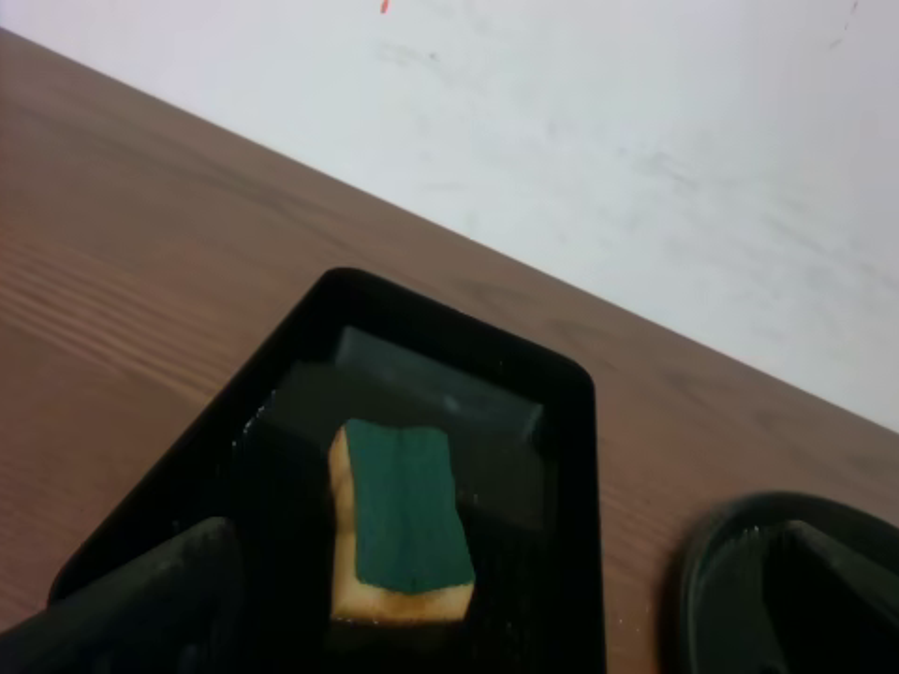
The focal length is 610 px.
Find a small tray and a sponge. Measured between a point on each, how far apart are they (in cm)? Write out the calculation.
Small tray: at (377, 356), depth ≈ 39.4 cm
Sponge: at (401, 555), depth ≈ 26.3 cm
Gap in the image plane ≈ 9.1 cm
Depth gap = 39.4 - 26.3 = 13.1 cm
Straight-line distance = sqrt(gap in the image plane^2 + depth gap^2) = sqrt(9.1^2 + 13.1^2) = 16.0 cm
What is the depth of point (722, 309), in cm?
63.2
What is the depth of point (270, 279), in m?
0.40
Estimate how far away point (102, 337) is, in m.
0.29
